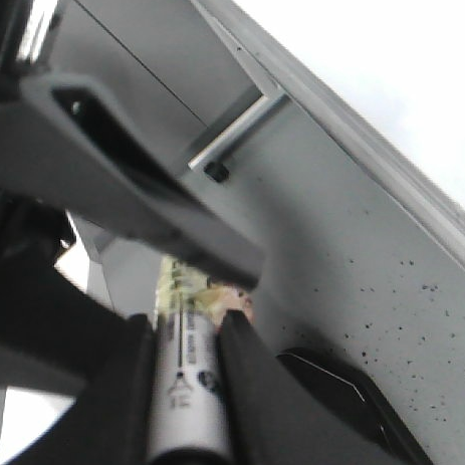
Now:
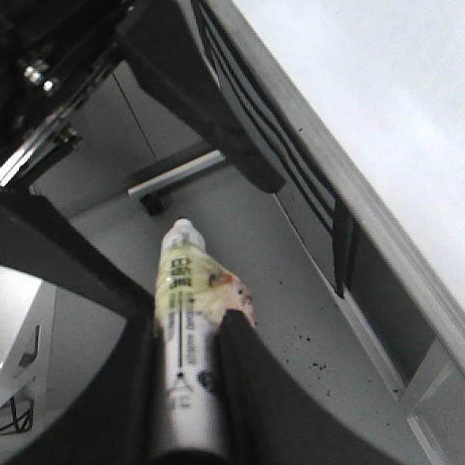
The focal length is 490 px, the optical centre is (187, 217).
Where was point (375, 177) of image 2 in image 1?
[333, 80]
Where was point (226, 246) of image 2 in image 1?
[299, 191]
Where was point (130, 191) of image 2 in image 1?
[191, 165]
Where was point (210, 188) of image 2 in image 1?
[268, 138]
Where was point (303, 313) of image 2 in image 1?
[397, 237]
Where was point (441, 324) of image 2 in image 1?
[429, 217]
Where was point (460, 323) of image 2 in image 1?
[447, 211]
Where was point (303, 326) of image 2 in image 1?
[400, 250]
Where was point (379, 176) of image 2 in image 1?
[336, 78]
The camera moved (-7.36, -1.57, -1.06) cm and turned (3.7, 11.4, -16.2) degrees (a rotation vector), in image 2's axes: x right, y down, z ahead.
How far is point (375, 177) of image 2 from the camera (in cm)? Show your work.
Match in image 1: (333, 80)
Lens distortion: small
Without the rotation = (333, 80) rotated by (-3.7, -11.4, 16.2) degrees = (257, 148)
Shift in x = 257 - 375 = -118 px
Pixels from centre = 257 - 187 = 70 px
Depth = (focal length * move right - pixels from centre * move ahead) / shift = (490 * (-7.36) - 70 * (-1.06)) / (-118) = (-3606.4 - (-74.2)) / (-118) = -3532.2 / (-118) = 29.9 cm
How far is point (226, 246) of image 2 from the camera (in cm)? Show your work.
Match in image 1: (299, 191)
Lens distortion: small
Without the rotation = (299, 191) rotated by (-3.7, -11.4, 16.2) degrees = (199, 241)
Shift in x = 199 - 226 = -27 px
Pixels from centre = 199 - 187 = 12 px
Depth = (focal length * move right - pixels from centre * move ahead) / shift = (490 * (-7.36) - 12 * (-1.06)) / (-27) = (-3606.4 - (-12.72)) / (-27) = -3593.68 / (-27) = 133.1 cm
